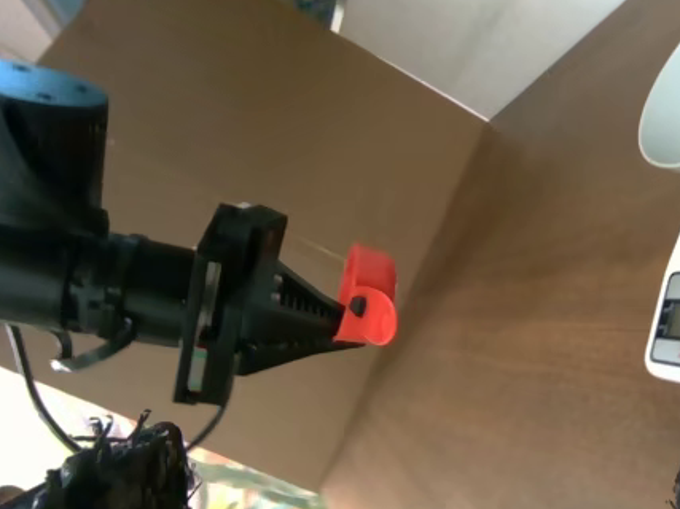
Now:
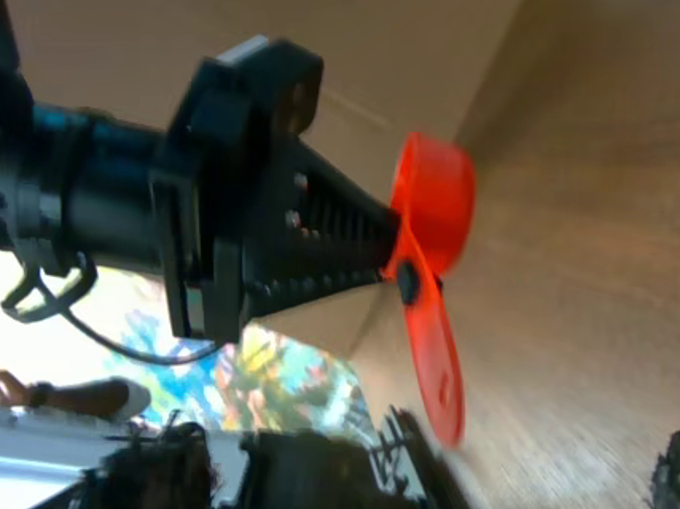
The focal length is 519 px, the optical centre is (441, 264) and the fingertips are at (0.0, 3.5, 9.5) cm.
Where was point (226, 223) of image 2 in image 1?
[233, 295]
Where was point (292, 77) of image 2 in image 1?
[270, 220]
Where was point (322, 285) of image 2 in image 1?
[293, 349]
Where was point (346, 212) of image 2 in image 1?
[308, 301]
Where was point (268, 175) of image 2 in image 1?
[257, 273]
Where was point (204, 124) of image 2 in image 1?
[226, 232]
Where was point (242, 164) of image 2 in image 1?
[244, 261]
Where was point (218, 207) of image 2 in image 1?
[228, 286]
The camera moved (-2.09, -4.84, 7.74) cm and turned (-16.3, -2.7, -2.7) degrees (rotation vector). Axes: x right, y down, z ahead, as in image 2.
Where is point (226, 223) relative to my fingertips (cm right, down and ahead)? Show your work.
Same point in image 1: (233, 295)
Lens distortion: small
With the camera's turn undone = (233, 295) rotated by (16.3, 2.7, 2.7) degrees = (258, 137)
Disparity in y = 137 - 223 = -86 px
Pixels from centre = 137 - 264 = -127 px
Depth = (focal length · move down - pixels from centre · move ahead) / disparity = (519 · (-4.84) - (-127) · 7.74) / (-86) = (-2511.96 - (-982.98)) / (-86) = -1528.98 / (-86) = 17.8 cm
Right of the camera = (x - centre x) · depth / focal length = (226 - 441) · 17.8 / 519 = -7.4 cm
Down from the camera = (y - centre y) · depth / focal length = (223 - 264) · 17.8 / 519 = -1.4 cm
From the fingertips = (right, down, depth) - fingertips = (-7.4, -1.4, 17.8) - (0.0, 3.5, 9.5) = (-7.4, -4.9, 8.3) cm
Between the fingers? no
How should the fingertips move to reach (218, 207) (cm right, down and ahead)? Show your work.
Same point in image 1: (228, 286)
Lens distortion: small
With the camera's turn undone = (228, 286) rotated by (16.3, 2.7, 2.7) degrees = (253, 127)
Disparity in y = 127 - 207 = -80 px
Pixels from centre = 127 - 264 = -137 px
Depth = (focal length · move down - pixels from centre · move ahead) / disparity = (519 · (-4.84) - (-137) · 7.74) / (-80) = (-2511.96 - (-1060.38)) / (-80) = -1451.58 / (-80) = 18.1 cm
Right of the camera = (x - centre x) · depth / focal length = (218 - 441) · 18.1 / 519 = -7.8 cm
Down from the camera = (y - centre y) · depth / focal length = (207 - 264) · 18.1 / 519 = -2.0 cm
From the fingertips = (right, down, depth) - fingertips = (-7.8, -2.0, 18.1) - (0.0, 3.5, 9.5) = (-7.8, -5.5, 8.6) cm
Between the fingers? no
